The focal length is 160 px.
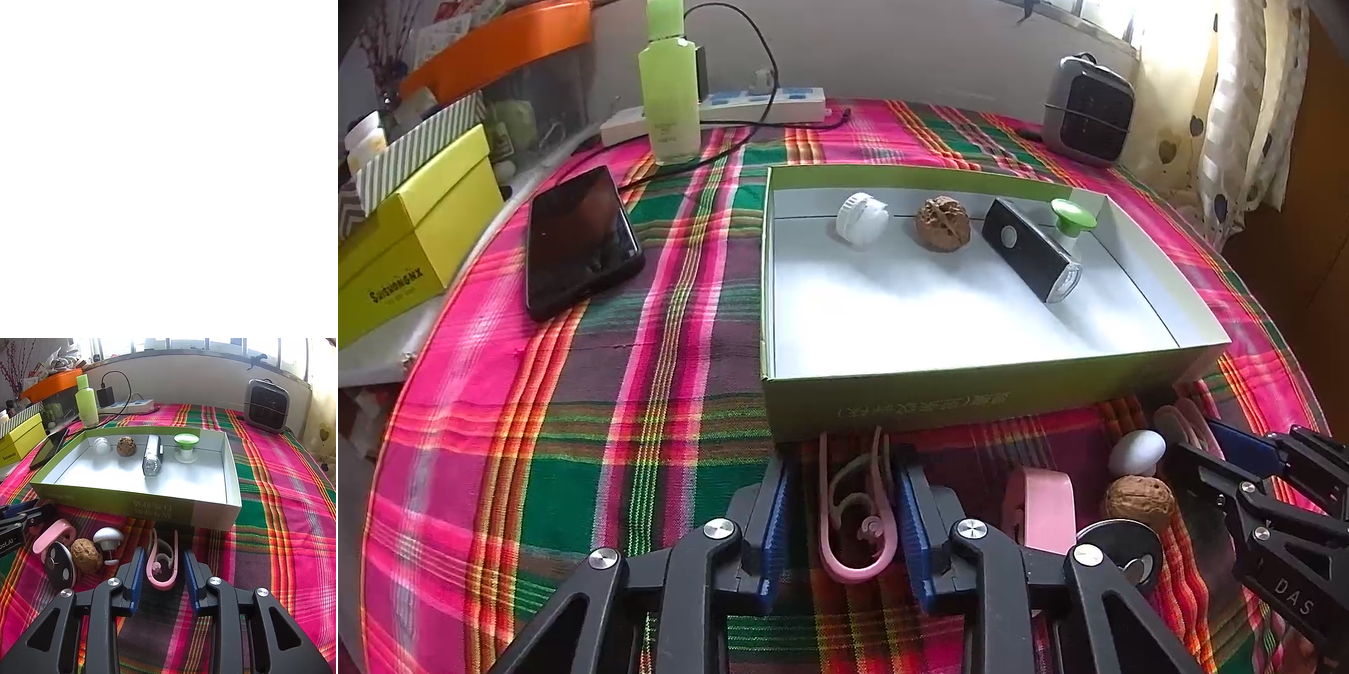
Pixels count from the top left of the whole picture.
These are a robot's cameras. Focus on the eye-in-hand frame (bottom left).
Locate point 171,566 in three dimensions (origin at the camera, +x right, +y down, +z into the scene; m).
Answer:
(0.003, 0.046, 0.115)

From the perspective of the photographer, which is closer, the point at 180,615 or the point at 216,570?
the point at 180,615

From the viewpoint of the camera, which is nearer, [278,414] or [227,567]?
[227,567]

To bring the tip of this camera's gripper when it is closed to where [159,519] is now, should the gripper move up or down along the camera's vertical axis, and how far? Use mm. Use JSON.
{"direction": "up", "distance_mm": 29}

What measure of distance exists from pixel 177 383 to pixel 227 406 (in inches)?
7.99

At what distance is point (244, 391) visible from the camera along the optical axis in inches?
16.73

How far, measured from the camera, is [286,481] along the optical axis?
19.0cm

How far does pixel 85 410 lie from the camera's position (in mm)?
316

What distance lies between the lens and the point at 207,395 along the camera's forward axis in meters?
0.480

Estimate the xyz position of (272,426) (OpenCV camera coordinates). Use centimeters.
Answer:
(26.4, -20.1, 30.0)

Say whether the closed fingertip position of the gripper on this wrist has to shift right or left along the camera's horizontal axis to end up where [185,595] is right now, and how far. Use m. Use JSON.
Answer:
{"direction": "right", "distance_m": 0.018}

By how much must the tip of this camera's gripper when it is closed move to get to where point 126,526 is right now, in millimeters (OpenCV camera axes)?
(-36, -22, 20)

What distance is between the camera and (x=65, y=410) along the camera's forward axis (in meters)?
0.456

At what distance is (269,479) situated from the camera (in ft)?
0.625

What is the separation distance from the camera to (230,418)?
36.3 centimetres

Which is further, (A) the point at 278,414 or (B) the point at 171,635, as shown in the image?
(A) the point at 278,414

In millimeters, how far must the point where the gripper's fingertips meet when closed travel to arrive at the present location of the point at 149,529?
29

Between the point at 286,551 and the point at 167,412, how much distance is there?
42.1 cm

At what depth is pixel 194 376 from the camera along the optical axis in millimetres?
433

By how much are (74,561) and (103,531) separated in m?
0.035

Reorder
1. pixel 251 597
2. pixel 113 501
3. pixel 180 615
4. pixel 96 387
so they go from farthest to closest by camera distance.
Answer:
pixel 96 387
pixel 113 501
pixel 180 615
pixel 251 597

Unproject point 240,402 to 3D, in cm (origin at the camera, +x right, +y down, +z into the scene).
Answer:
(27.8, -39.1, 46.4)

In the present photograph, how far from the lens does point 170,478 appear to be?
0.189m

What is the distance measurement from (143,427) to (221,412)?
30.7 cm

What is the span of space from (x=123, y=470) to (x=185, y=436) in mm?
95

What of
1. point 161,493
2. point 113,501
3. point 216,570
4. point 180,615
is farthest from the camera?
point 161,493

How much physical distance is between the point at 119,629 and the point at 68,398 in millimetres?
726
